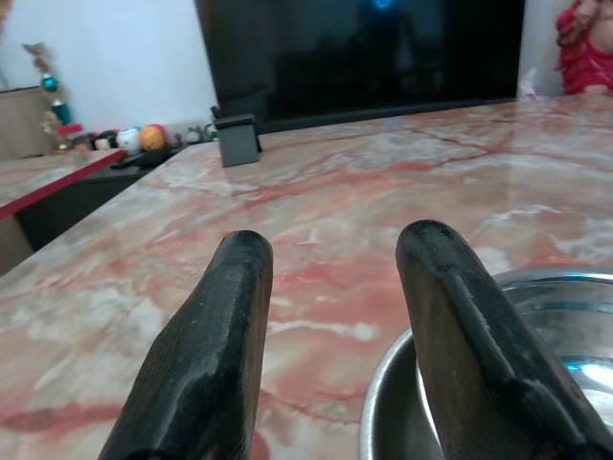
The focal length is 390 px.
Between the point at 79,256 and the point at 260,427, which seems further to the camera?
the point at 79,256

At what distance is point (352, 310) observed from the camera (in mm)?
273

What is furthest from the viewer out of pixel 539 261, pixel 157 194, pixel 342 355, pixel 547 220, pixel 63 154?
pixel 63 154

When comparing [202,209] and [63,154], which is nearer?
[202,209]

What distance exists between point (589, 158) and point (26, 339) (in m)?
0.606

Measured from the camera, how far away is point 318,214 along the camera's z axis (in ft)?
1.407

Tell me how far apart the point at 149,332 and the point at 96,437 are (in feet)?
0.276

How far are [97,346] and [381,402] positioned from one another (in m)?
0.219

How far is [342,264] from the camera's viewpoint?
0.330m

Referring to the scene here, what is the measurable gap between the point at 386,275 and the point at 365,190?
0.615ft

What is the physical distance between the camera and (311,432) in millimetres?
194

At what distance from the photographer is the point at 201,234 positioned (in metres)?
0.431

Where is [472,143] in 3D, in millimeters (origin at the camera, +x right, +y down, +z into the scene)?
(245, -129, 581)

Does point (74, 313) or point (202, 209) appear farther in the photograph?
point (202, 209)

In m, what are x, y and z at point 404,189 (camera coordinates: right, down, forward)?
(0.112, -0.047, 0.457)

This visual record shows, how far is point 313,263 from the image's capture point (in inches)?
13.32

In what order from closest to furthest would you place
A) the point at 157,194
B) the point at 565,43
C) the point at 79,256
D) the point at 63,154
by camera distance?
the point at 79,256 < the point at 157,194 < the point at 63,154 < the point at 565,43

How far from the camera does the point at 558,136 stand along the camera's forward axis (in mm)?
554

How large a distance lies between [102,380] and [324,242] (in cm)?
20.7

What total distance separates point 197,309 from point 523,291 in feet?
0.588

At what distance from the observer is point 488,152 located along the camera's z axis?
20.87 inches

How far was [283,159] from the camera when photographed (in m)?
0.660

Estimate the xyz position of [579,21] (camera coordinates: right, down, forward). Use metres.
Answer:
(0.794, -0.610, 1.137)
